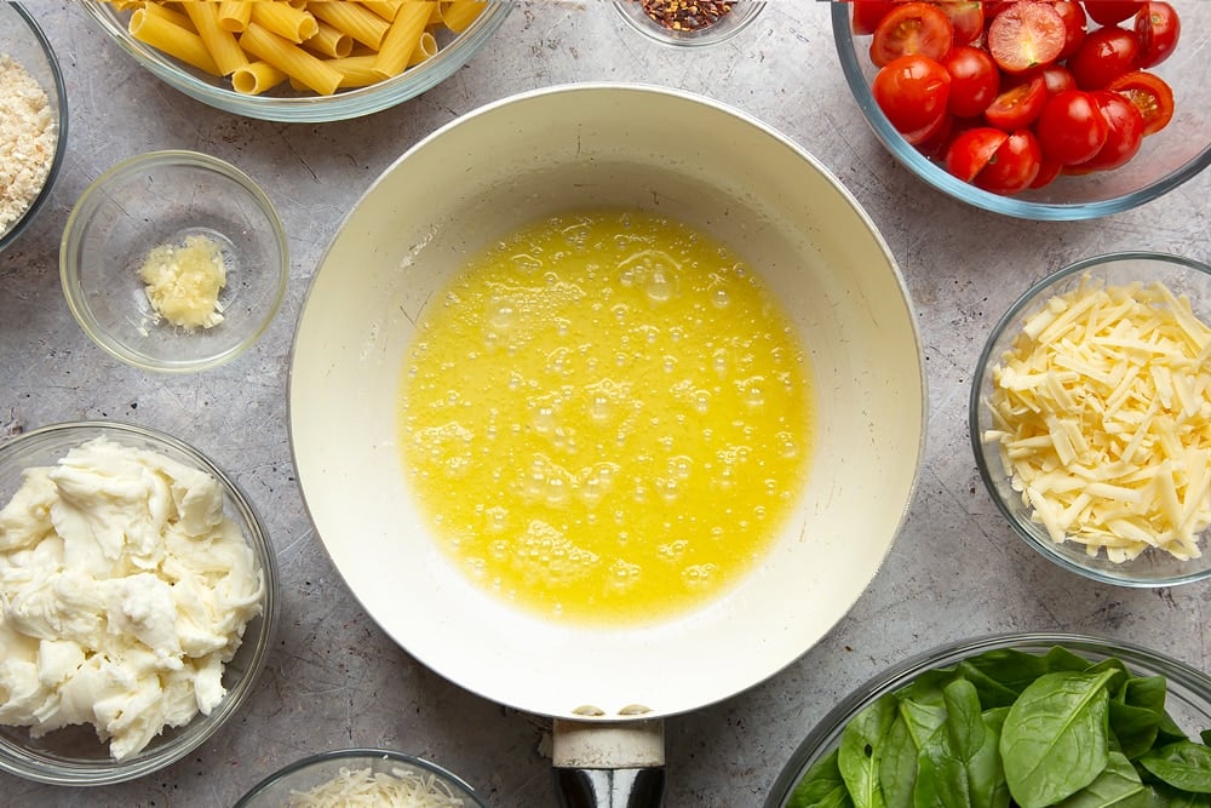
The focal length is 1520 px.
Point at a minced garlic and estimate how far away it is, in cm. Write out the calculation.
Pixel: (187, 281)
Edge pixels: (185, 238), (191, 330)
Size in pixels = √((191 - 185)² + (330 - 238)²) = 92 px
Physical size ≈ 3.7 cm
Depth = focal length · physical size / size in pixels = 1520 · 3.7 / 92 = 61.1 cm
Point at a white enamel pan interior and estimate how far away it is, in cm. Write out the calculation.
Pixel: (682, 187)
Edge pixels: (304, 308), (914, 477)
Size in pixels = √((914 - 304)² + (477 - 308)²) = 633 px
Physical size ≈ 24.1 cm
Depth = focal length · physical size / size in pixels = 1520 · 24.1 / 633 = 57.9 cm
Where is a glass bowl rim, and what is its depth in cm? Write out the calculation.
Pixel: (74, 258)
Edge pixels: (64, 290), (280, 219)
Size in pixels = √((280 - 64)² + (290 - 219)²) = 227 px
Physical size ≈ 9.0 cm
Depth = focal length · physical size / size in pixels = 1520 · 9.0 / 227 = 60.3 cm
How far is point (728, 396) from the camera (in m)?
0.59
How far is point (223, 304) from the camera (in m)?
0.61
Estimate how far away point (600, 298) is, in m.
0.60
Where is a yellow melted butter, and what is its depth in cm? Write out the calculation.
Pixel: (607, 418)
Edge pixels: (491, 251), (723, 589)
Size in pixels = √((723 - 491)² + (589 - 251)²) = 410 px
Physical size ≈ 16.1 cm
Depth = focal length · physical size / size in pixels = 1520 · 16.1 / 410 = 59.7 cm
